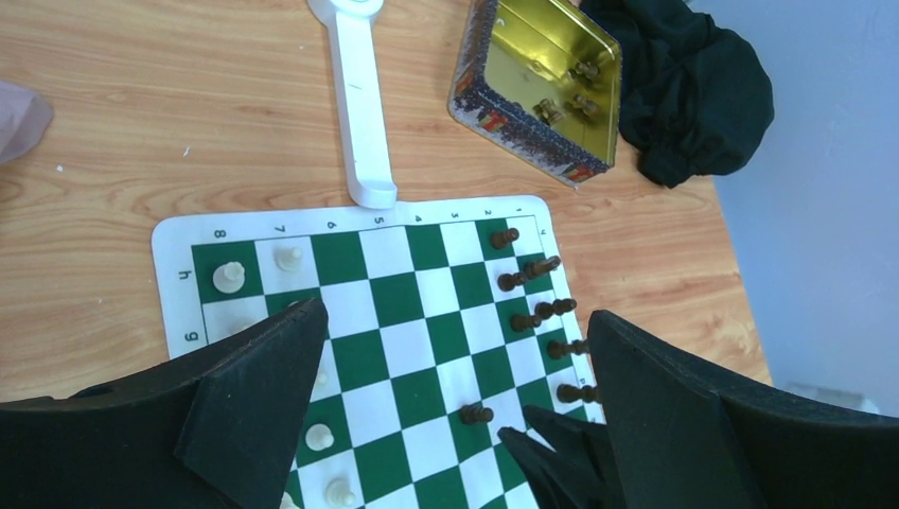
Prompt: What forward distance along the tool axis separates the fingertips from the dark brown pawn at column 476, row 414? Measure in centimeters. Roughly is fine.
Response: 5cm.

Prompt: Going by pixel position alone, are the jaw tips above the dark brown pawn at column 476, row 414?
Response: Yes.

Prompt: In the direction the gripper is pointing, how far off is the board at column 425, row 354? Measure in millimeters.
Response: 86mm.

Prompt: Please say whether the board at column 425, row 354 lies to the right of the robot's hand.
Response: No.

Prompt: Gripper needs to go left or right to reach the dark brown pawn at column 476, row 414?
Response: Right.

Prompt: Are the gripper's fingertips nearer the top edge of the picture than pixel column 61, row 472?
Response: Yes.

